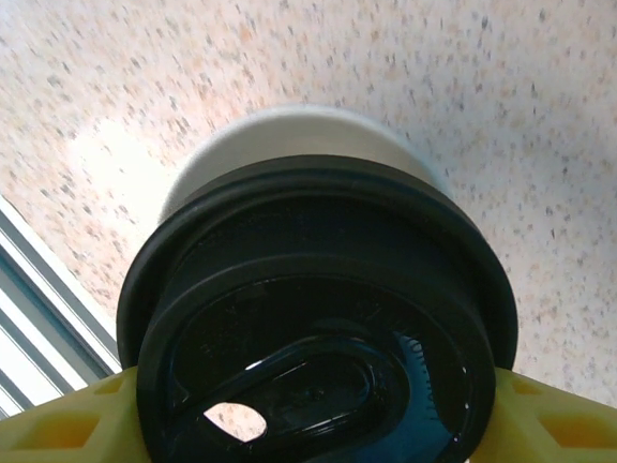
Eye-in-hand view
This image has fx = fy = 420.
**Question:** Check whether the camera can see a black lid.
**Answer:** Yes

